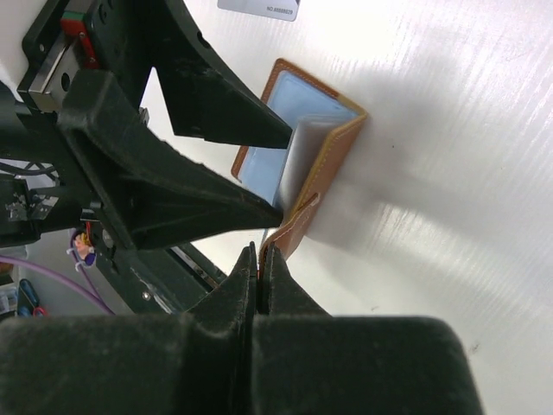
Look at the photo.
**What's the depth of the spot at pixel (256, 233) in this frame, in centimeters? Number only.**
29.5

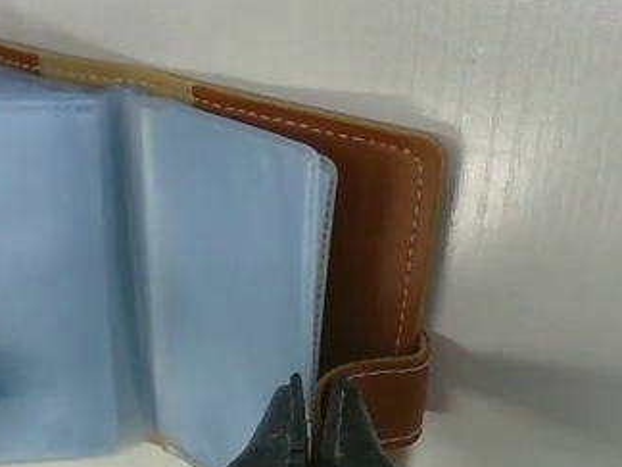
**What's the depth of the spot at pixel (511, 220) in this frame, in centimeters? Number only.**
14.1

